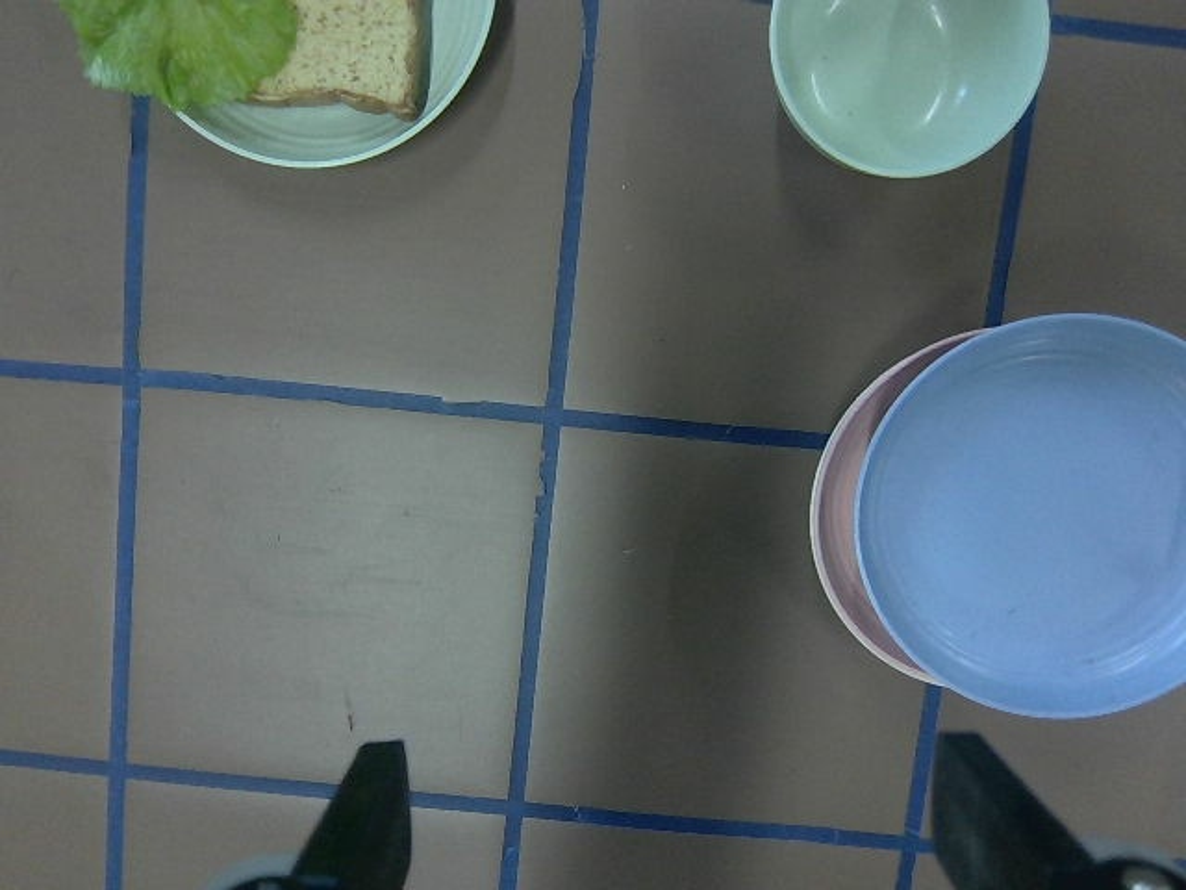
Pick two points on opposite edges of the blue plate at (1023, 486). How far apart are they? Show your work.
True size ≈ 20.9 cm
Opposite edges: (1020, 321), (1020, 712)
Size in pixels = 712 − 321 = 391 px
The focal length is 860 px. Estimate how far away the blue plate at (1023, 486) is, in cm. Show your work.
Distance = focal length × true size / size in pixels = 860 × 20.9 / 391 = 46.0 cm
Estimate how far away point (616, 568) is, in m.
0.505
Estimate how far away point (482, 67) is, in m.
0.470
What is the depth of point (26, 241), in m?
0.483
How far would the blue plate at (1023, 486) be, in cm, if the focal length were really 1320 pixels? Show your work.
Distance = focal length × true size / size in pixels = 1320 × 20.9 / 391 = 70.6 cm
